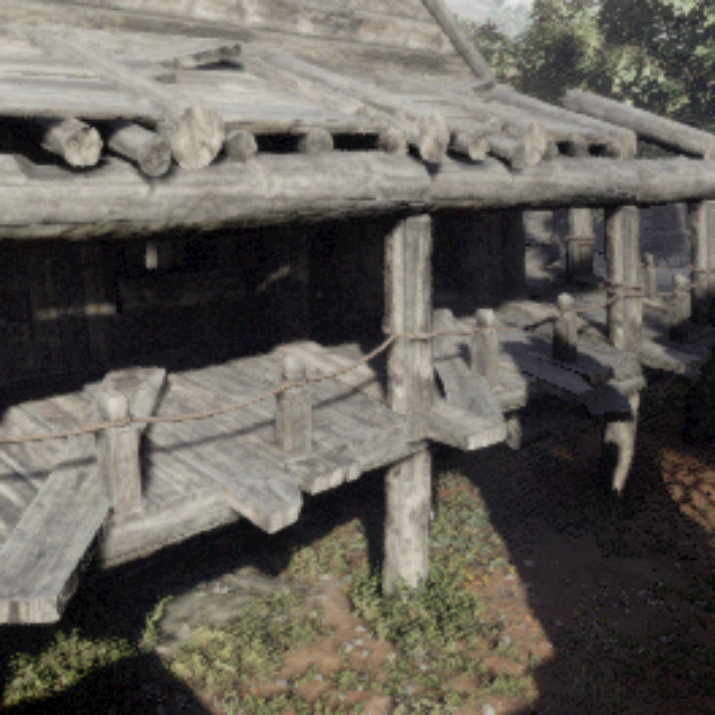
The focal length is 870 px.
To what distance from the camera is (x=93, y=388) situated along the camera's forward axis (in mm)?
7799

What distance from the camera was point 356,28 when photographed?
9.84 meters

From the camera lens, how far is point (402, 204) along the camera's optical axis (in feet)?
23.9

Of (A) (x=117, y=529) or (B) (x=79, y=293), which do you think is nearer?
(A) (x=117, y=529)

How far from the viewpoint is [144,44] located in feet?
25.7

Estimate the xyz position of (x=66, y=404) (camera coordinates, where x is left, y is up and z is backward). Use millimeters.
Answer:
(2478, -395, -7638)

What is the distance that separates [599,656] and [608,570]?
5.36 ft

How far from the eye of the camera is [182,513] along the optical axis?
6.19 meters

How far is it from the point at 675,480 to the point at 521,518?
8.58ft

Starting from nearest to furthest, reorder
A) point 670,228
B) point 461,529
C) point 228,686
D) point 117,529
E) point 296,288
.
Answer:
1. point 117,529
2. point 228,686
3. point 296,288
4. point 461,529
5. point 670,228

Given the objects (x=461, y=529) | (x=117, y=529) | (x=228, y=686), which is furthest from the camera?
(x=461, y=529)

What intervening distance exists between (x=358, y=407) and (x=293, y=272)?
186 centimetres

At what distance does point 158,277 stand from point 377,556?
3.90 metres

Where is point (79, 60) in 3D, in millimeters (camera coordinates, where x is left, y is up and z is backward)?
(2092, 2269, -6667)

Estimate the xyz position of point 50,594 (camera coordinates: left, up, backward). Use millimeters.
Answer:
(1664, -1289, -4898)

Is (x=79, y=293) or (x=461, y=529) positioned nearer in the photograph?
(x=79, y=293)

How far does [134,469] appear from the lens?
594 cm

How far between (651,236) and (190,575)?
27115mm

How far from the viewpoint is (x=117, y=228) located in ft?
18.7

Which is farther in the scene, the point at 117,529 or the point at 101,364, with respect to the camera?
the point at 101,364

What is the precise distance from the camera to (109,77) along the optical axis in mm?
6401

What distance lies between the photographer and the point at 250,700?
710 cm

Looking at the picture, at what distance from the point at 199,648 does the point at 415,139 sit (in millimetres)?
4884
